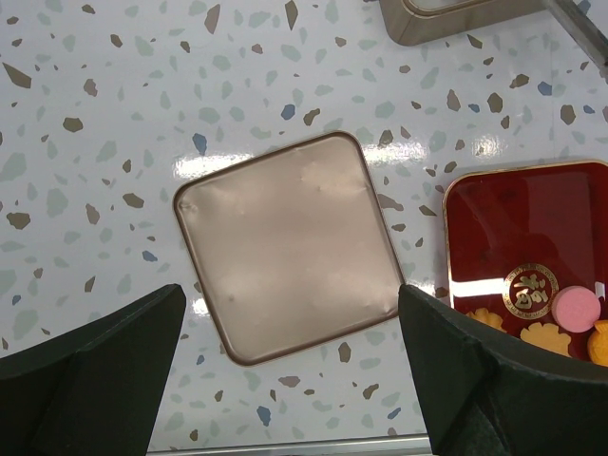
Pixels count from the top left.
How far does the TCP still need to travel forward to reach the level of the lid?
14.6 centimeters
How far does the TCP still need to travel forward to reach the level of the gold emblem?
11.3 centimeters
Looking at the gripper, is the gold emblem off to its left or its right?
right
